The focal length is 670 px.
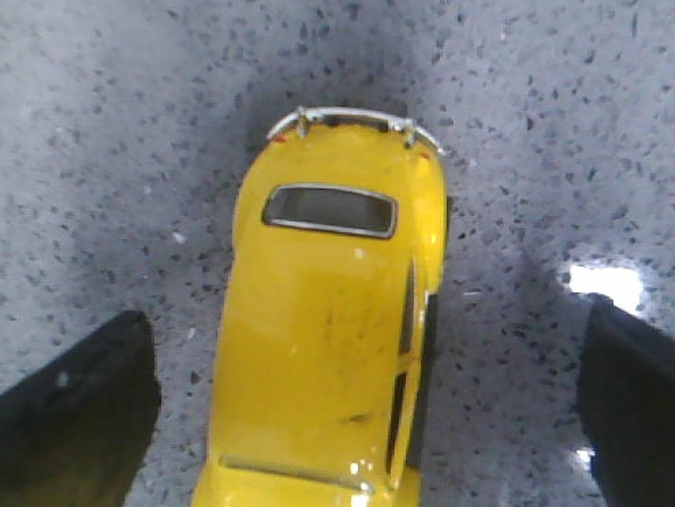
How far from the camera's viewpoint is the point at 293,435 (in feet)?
0.408

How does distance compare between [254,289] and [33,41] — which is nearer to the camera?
[254,289]

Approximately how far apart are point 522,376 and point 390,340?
0.153 ft

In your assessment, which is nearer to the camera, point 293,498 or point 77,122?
point 293,498

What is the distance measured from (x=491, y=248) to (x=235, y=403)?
0.067 m

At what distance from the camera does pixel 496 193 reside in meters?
0.154

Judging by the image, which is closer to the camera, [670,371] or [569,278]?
[670,371]

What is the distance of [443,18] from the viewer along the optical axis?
0.155 metres

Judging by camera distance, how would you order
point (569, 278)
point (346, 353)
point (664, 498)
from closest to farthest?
point (664, 498), point (346, 353), point (569, 278)

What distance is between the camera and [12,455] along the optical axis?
72mm

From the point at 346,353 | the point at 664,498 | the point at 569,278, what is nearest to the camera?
the point at 664,498

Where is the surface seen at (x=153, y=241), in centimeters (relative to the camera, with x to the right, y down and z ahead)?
(-4.5, -0.3, 16.7)

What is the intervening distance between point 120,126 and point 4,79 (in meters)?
0.033

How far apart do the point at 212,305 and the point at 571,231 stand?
8.6 cm

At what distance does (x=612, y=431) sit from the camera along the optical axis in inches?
3.89

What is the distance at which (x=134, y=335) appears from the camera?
104 millimetres

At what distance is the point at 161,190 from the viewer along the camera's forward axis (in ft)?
0.547

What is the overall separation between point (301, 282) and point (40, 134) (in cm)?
8.9

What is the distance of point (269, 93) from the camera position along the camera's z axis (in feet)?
0.531

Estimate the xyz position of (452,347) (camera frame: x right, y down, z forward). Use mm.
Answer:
(27, 22, 156)

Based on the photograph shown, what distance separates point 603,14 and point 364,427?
105 millimetres

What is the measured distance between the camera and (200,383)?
0.545ft

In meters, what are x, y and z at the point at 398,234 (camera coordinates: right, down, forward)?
(0.011, -0.004, 0.125)
